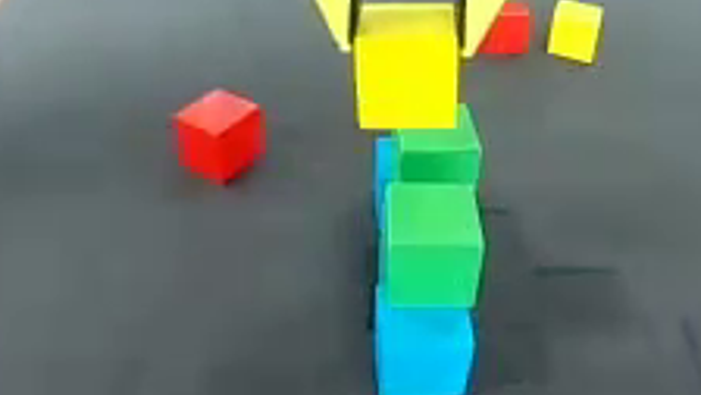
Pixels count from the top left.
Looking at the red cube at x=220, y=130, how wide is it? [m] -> About 0.043 metres
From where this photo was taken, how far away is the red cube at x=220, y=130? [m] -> About 0.290 metres
